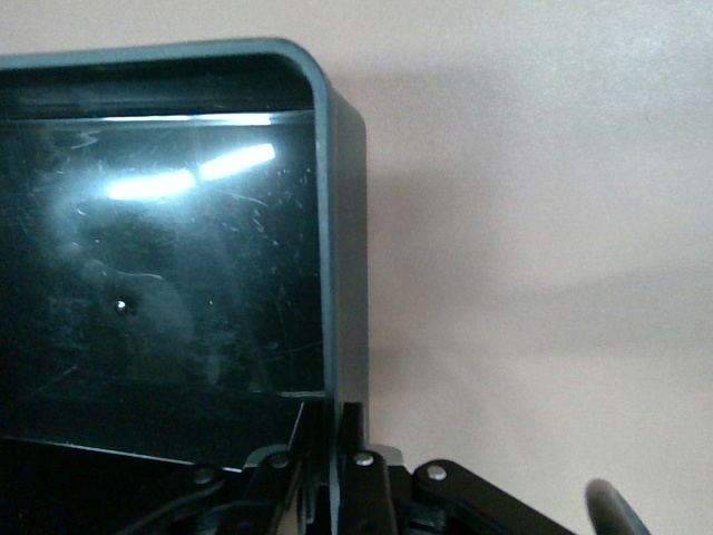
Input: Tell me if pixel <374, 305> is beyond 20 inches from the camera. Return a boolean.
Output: false
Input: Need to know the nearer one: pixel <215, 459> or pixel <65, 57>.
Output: pixel <65, 57>
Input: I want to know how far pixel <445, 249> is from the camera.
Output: about 8.3 inches
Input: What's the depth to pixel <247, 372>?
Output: about 9.3 inches
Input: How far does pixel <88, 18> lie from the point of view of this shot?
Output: about 8.2 inches
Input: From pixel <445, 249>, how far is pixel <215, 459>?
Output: about 7.1 inches
